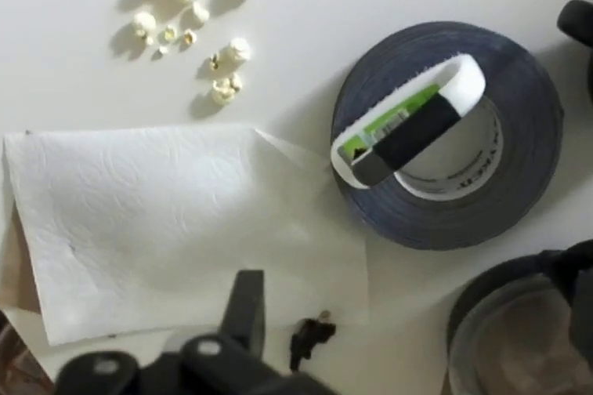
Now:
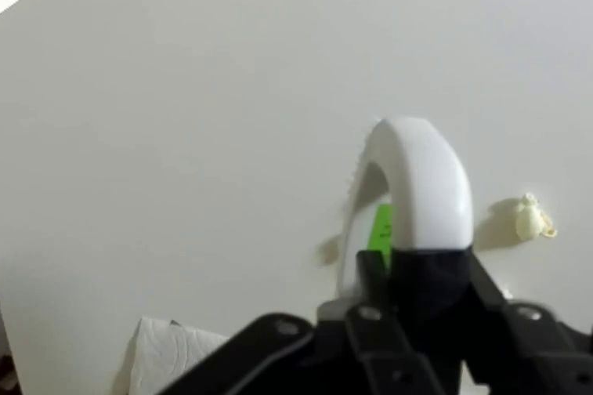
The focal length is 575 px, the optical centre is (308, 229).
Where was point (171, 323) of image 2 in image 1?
[26, 133]
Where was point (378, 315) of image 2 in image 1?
on the gripper
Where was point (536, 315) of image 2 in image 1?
on the gripper
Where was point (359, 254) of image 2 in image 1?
moved
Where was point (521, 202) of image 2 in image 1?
out of view
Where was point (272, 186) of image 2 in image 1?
[60, 5]
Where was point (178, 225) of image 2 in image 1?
[2, 55]
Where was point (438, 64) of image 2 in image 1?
out of view
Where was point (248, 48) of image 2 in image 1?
out of view
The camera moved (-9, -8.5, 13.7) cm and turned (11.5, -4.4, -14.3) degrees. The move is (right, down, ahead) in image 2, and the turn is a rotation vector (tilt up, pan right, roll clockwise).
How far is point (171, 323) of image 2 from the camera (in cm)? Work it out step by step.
In image 1: (26, 133)
Lens distortion: small
With the camera's turn undone = (26, 133) rotated by (-11.5, 4.4, 14.3) degrees = (101, 192)
Disparity in y = 192 - 323 = -131 px
Pixels from centre = 192 - 229 = -37 px
Depth = (focal length · move down - pixels from centre · move ahead) / disparity = (575 · (-8.5) - (-37) · 13.7) / (-131) = (-4887.5 - (-506.9)) / (-131) = -4380.6 / (-131) = 33.4 cm
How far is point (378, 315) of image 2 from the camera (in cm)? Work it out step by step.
In image 1: it moves with the camera, so can't triangulate
Depth ≈ 12.7 cm
